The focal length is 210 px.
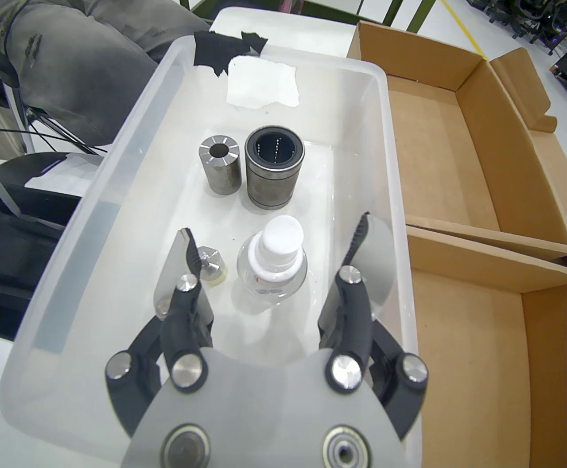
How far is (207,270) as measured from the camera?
169mm

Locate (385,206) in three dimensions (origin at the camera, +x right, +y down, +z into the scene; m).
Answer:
(0.074, -0.014, 0.142)

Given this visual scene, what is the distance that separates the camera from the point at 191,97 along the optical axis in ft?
0.754

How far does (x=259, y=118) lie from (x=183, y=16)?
0.445 meters

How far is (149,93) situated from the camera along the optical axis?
0.157 metres

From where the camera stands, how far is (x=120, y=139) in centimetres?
13.8

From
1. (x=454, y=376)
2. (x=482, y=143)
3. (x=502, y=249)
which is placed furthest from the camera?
(x=482, y=143)

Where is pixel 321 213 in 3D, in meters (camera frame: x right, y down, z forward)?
(0.051, -0.015, 0.239)

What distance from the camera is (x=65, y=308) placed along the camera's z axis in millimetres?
112

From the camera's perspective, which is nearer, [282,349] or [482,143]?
[282,349]

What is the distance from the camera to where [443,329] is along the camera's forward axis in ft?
0.648

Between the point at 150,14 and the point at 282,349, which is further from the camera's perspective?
the point at 150,14

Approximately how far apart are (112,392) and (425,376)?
4.03 inches

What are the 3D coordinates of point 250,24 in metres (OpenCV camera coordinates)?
(-0.047, -0.388, 0.383)

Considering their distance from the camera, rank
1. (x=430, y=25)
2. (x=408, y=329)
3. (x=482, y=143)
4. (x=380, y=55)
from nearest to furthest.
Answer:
1. (x=408, y=329)
2. (x=482, y=143)
3. (x=380, y=55)
4. (x=430, y=25)

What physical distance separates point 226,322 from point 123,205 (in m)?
0.128

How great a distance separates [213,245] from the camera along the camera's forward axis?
0.217 metres

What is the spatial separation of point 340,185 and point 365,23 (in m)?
0.258

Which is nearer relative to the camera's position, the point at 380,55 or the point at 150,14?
the point at 380,55

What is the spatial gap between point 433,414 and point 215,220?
10.75 inches

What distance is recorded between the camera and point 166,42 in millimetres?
461

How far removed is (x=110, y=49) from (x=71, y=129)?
19.8 cm

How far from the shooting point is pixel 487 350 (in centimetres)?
19.2
